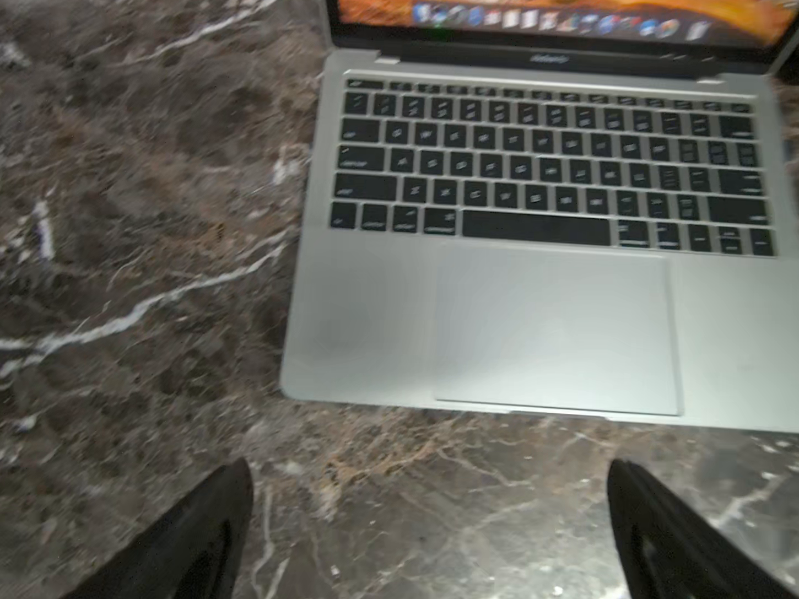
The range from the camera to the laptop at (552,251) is 0.224 m.
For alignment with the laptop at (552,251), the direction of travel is right.
